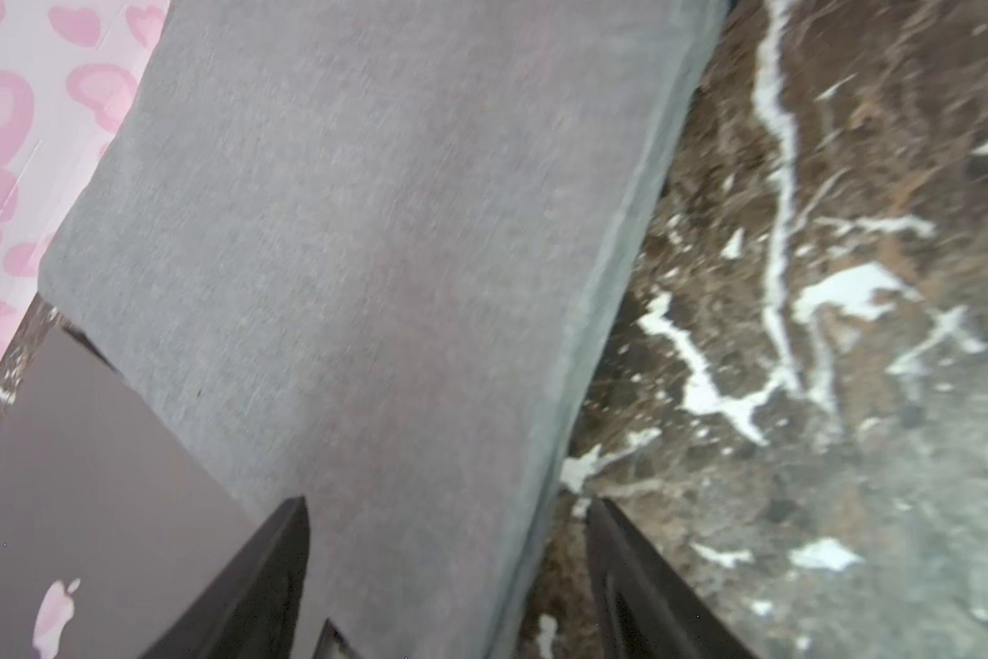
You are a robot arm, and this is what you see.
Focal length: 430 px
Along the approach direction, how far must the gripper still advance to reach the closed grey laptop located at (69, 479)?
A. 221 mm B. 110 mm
B
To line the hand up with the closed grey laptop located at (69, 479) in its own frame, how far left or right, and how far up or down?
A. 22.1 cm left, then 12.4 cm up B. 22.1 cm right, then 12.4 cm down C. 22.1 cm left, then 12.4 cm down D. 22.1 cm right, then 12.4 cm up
C
